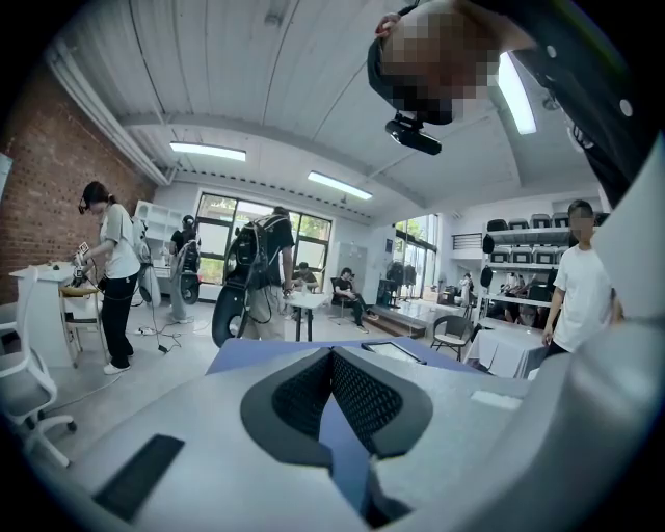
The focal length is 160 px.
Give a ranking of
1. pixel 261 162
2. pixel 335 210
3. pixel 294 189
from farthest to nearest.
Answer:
pixel 335 210, pixel 294 189, pixel 261 162

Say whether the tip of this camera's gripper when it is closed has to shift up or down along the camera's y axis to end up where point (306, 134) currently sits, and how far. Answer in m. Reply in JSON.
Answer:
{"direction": "up", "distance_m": 1.972}

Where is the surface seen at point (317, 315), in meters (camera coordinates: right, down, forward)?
(-0.375, 1.164, 3.712)

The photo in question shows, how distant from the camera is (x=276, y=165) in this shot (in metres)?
2.679

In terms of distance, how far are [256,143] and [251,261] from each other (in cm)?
234.6

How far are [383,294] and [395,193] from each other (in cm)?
334.7

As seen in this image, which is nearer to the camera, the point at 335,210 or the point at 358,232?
the point at 335,210

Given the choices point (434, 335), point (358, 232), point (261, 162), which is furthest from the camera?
point (358, 232)

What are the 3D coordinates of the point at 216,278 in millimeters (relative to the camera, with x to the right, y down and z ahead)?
(-3082, 303, 3613)

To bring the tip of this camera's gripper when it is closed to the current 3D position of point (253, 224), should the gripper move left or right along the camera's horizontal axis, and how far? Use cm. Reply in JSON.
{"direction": "left", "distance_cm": 56.4}

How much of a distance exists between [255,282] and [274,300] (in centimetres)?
22.3

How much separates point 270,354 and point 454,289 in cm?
764.3

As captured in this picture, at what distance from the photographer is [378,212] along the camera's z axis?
440.9 centimetres

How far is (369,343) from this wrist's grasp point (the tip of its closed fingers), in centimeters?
59.6

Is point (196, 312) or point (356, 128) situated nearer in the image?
point (356, 128)

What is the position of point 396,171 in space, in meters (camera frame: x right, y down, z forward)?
(1.130, -1.706, 2.432)

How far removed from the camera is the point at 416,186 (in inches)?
106.91

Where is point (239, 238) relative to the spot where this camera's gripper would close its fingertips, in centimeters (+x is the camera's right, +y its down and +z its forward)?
(-68.5, -26.5, 92.3)

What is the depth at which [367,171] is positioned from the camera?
8.009 feet

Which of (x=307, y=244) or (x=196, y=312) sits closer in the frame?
(x=196, y=312)

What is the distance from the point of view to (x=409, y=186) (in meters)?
2.777

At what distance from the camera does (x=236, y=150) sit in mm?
1755

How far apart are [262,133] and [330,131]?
0.953 metres

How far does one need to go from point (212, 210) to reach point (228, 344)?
4.380 metres

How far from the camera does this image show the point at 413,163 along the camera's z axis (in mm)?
2115

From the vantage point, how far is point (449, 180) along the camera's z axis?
2224 mm

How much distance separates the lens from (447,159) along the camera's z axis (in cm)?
177.9
